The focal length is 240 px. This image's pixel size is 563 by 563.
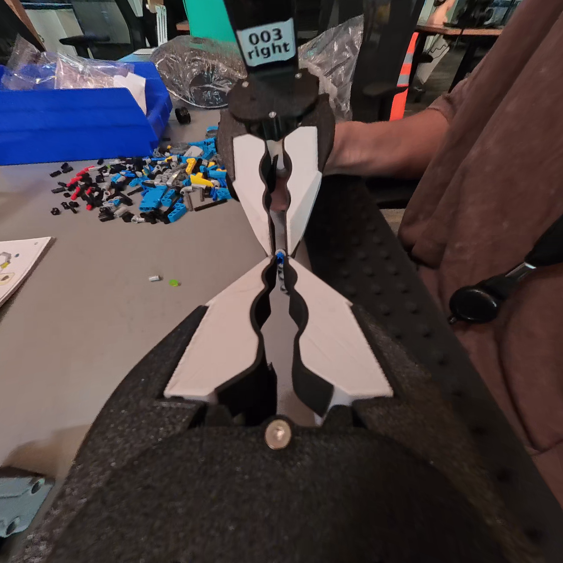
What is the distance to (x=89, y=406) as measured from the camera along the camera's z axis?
0.560 ft

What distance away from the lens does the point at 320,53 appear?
0.786 metres

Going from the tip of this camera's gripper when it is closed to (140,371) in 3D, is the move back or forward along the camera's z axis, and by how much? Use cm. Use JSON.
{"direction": "back", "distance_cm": 8.4}

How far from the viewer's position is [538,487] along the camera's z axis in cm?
12.6

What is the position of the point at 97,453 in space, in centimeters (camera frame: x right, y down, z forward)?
(-4.0, 3.8, 5.2)

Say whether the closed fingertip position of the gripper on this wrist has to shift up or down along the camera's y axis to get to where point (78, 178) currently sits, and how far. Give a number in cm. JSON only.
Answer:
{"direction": "up", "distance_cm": 14.7}

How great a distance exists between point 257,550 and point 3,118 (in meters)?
0.594

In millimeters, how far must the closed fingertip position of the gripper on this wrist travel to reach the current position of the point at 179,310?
126

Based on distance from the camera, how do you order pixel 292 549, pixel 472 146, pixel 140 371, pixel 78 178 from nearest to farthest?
1. pixel 292 549
2. pixel 140 371
3. pixel 472 146
4. pixel 78 178

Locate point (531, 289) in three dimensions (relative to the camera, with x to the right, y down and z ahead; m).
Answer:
(0.187, 0.006, 0.177)

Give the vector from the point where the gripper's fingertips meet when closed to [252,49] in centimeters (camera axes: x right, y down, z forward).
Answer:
(-2.1, -15.8, 2.3)

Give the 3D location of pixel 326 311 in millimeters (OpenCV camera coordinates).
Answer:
(17, 12, 92)

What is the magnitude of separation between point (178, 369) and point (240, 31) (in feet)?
0.717

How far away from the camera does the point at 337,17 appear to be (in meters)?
1.056

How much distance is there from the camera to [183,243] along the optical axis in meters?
0.283

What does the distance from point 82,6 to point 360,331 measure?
657.1 cm

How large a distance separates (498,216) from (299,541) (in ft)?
0.828

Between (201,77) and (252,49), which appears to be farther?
(201,77)

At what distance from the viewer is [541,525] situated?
0.385 ft

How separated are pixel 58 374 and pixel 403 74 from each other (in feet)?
8.330

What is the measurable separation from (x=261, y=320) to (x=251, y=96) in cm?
18.5

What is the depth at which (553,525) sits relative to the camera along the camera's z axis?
117 millimetres

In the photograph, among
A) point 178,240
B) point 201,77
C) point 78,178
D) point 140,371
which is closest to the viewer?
point 140,371

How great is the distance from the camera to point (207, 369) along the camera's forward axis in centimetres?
7.0

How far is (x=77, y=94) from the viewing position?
34.3 cm

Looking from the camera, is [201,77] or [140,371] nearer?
[140,371]
